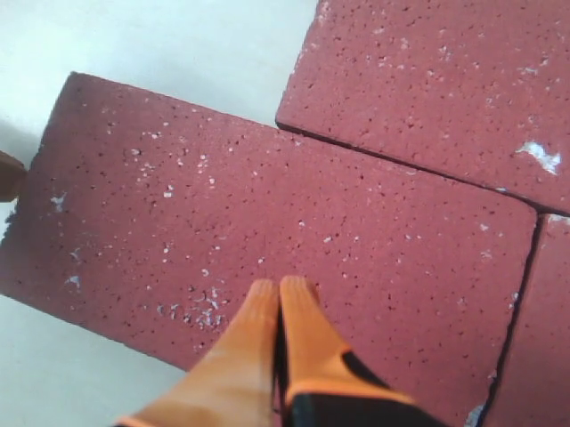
[INFO] the brick seen at (161, 202) axial distance ahead of gripper: 3.8 inches
[INFO] left or right from the gripper to the brick seen at (161, 202): left
